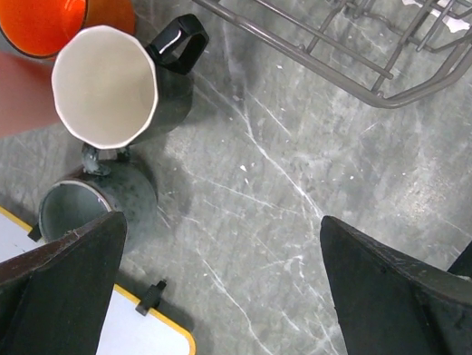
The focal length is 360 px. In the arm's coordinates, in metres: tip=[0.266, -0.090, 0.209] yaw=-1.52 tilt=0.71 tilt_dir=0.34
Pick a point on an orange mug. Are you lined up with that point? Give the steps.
Orange mug: at (44, 2)
Where the gripper would land if it went straight down: (279, 156)
Offset right in the image ≈ -0.210 m
Offset up in the image ≈ 0.142 m
Image right, in the arm's axes = (cos(yaw), sin(yaw)) = (cos(-1.52), sin(-1.52)) = (0.051, -0.999)
Image up, in the arm's axes = (-sin(yaw), cos(yaw)) = (0.999, 0.051)
Move = offset right × image right + offset up × image up = -0.210 × (0.051, -0.999) + 0.142 × (0.999, 0.051) = (0.131, 0.217) m
Target = tip + move = (0.266, -0.090) + (0.131, 0.217) = (0.397, 0.127) m
Distance to move = √(0.131² + 0.217²) = 0.253 m
Lined up (within 0.02 m)? 0.253 ≥ 0.02, so no
